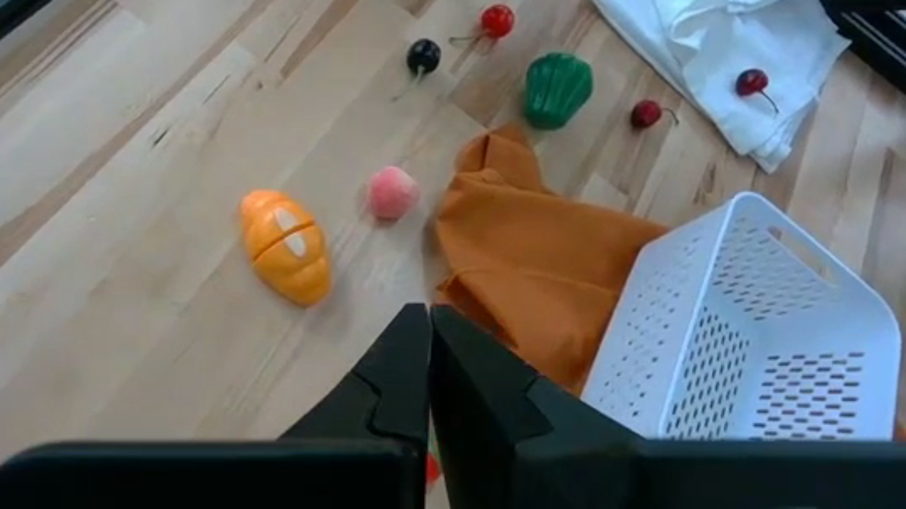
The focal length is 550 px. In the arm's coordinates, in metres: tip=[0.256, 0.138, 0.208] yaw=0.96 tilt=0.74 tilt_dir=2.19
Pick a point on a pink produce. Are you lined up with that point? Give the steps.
Pink produce: at (393, 187)
Spot straight below the gripper: (295, 397)
Offset right in the picture: about 0.050 m
Offset up in the picture: about 0.124 m
Picture right, in the arm's axes = (cos(yaw), sin(yaw)) = (cos(0.96), sin(0.96)) = (0.574, 0.819)
Picture up, in the arm's axes = (-sin(yaw), cos(yaw)) = (-0.819, 0.574)
Move = offset right * picture right + offset up * picture up = 0.050 * (0.574, 0.819) + 0.124 * (-0.819, 0.574) = (-0.073, 0.112) m
New position = tip + move = (0.256, 0.138) + (-0.073, 0.112) = (0.183, 0.250) m
Distance to move = sqrt((-0.073)^2 + 0.112^2) = 0.134 m
Lined up (within 0.02 m)? 0.134 >= 0.02, so no
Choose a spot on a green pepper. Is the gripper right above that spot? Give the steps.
Green pepper: at (558, 73)
Spot straight below the gripper: (295, 397)
Offset right in the picture: about 0.172 m
Offset up in the picture: about 0.224 m
Picture right, in the arm's axes = (cos(yaw), sin(yaw)) = (cos(0.96), sin(0.96)) = (0.574, 0.819)
Picture up, in the arm's axes = (-sin(yaw), cos(yaw)) = (-0.819, 0.574)
Move = offset right * picture right + offset up * picture up = 0.172 * (0.574, 0.819) + 0.224 * (-0.819, 0.574) = (-0.085, 0.269) m
New position = tip + move = (0.256, 0.138) + (-0.085, 0.269) = (0.171, 0.407) m
Distance to move = sqrt((-0.085)^2 + 0.269^2) = 0.282 m
Lined up (within 0.02 m)? 0.282 >= 0.02, so no
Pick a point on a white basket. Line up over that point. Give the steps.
White basket: at (748, 353)
Spot straight below the gripper: (295, 397)
Offset right in the picture: about 0.339 m
Offset up in the picture: about 0.034 m
Picture right, in the arm's axes = (cos(yaw), sin(yaw)) = (cos(0.96), sin(0.96)) = (0.574, 0.819)
Picture up, in the arm's axes = (-sin(yaw), cos(yaw)) = (-0.819, 0.574)
Move = offset right * picture right + offset up * picture up = 0.339 * (0.574, 0.819) + 0.034 * (-0.819, 0.574) = (0.167, 0.297) m
New position = tip + move = (0.256, 0.138) + (0.167, 0.297) = (0.423, 0.435) m
Distance to move = sqrt(0.167^2 + 0.297^2) = 0.341 m
Lined up before moving (within 0.02 m)? 0.341 >= 0.02, so no
